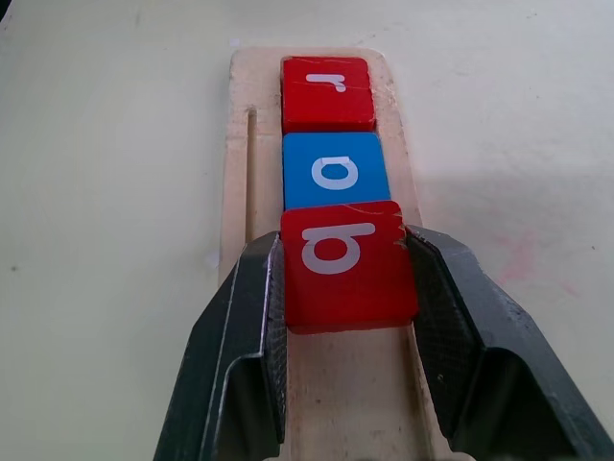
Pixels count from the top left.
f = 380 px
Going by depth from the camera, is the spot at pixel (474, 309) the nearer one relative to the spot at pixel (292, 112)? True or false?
true
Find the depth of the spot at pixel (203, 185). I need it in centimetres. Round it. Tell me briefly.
It's roughly 12 centimetres from the lens.
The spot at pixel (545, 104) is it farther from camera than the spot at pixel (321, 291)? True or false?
true
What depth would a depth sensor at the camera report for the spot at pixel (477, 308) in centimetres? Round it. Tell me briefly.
Its depth is about 6 centimetres.
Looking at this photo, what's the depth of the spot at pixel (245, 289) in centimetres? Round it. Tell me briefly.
The depth is 7 centimetres.
